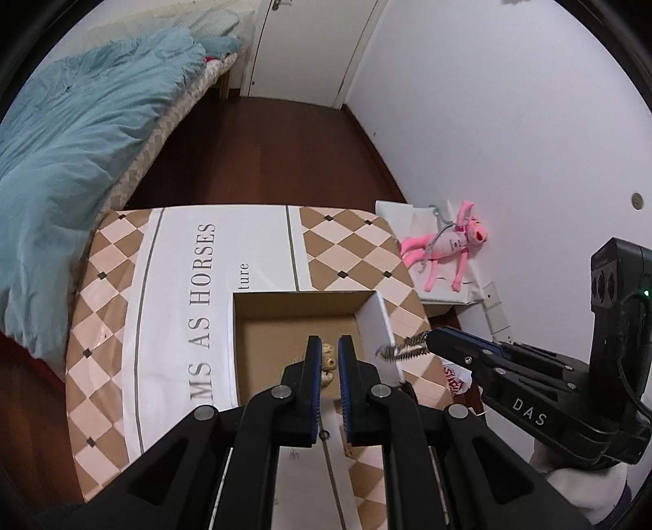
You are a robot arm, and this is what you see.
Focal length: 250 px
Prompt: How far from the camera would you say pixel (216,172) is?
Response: 1.041 m

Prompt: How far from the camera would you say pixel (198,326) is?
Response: 0.277 m

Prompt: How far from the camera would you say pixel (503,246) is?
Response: 0.680 m

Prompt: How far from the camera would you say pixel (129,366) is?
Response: 0.217 m

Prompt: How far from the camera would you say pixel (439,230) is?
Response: 0.898 m

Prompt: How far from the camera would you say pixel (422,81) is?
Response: 0.935 m

